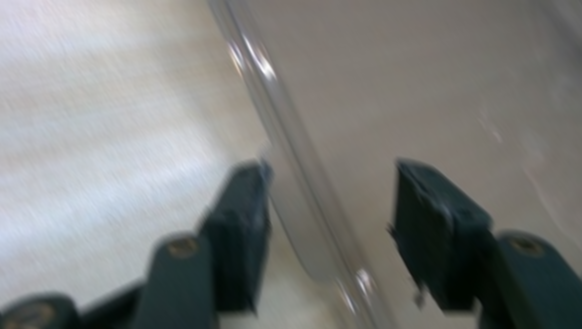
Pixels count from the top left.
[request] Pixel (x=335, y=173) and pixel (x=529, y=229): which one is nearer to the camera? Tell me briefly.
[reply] pixel (x=335, y=173)
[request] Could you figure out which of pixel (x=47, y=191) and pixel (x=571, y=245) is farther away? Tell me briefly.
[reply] Pixel (x=571, y=245) is farther.
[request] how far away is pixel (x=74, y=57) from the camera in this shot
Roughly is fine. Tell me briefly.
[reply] It's about 11 centimetres away.
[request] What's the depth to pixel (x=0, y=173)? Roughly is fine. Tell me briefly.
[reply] That's 9 centimetres.
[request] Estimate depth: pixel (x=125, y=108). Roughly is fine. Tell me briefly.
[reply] Somewhere near 11 centimetres.
